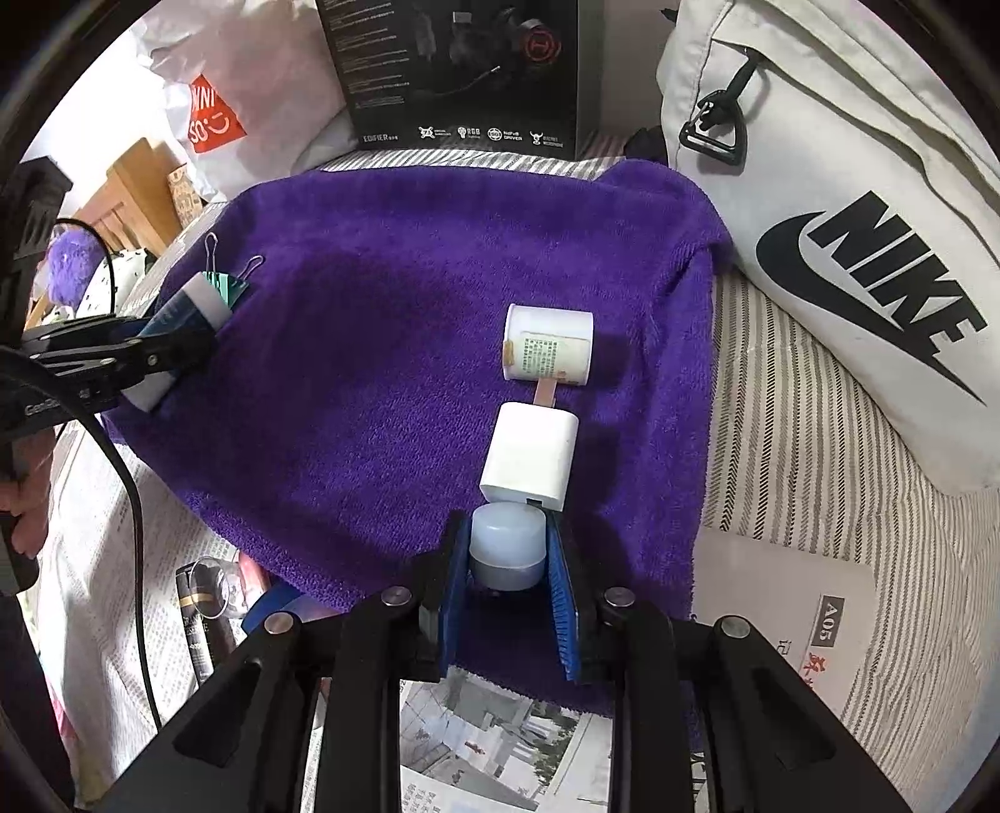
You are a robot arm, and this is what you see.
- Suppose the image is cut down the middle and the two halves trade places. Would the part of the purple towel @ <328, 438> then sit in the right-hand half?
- Yes
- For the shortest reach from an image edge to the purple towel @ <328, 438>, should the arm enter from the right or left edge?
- Left
